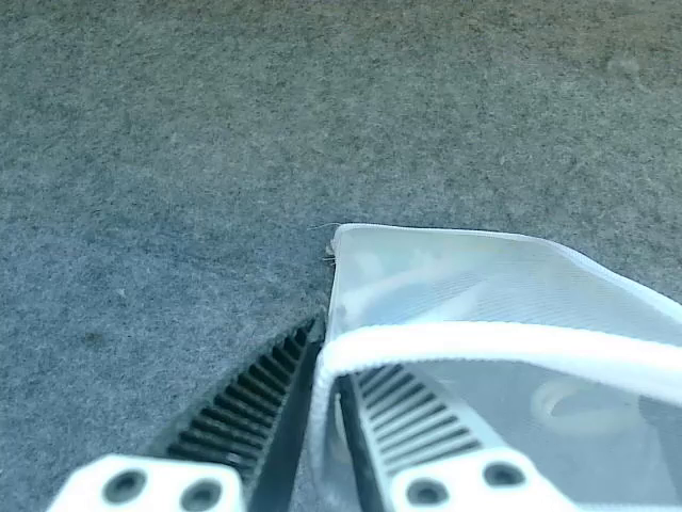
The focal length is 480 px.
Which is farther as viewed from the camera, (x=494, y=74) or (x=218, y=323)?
(x=494, y=74)

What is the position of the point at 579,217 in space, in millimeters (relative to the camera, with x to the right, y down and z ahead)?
(152, -24, 307)

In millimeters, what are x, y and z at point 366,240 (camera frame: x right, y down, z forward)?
(16, -8, 287)

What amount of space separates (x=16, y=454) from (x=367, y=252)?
0.702ft

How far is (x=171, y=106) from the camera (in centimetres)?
33.6

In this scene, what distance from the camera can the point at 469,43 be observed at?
1.180ft

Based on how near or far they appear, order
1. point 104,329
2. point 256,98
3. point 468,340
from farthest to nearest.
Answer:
point 256,98, point 104,329, point 468,340

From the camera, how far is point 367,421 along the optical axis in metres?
0.092

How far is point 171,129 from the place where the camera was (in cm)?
32.8

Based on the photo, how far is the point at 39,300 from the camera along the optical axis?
0.282 m

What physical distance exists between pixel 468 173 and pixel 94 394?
0.259m

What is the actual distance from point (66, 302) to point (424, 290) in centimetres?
20.6

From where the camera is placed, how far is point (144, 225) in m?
0.300

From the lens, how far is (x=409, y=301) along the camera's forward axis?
255 millimetres

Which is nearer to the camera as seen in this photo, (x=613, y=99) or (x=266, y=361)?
(x=266, y=361)

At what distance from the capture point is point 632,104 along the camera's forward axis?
0.340 metres

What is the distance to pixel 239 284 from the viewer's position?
0.941 feet

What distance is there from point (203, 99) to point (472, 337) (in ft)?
0.970

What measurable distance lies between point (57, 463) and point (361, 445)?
23.0 centimetres

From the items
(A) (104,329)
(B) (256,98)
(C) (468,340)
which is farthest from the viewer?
(B) (256,98)

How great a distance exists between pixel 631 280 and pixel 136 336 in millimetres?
293

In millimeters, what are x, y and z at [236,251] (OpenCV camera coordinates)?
(-63, -2, 295)

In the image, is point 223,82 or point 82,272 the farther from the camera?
point 223,82
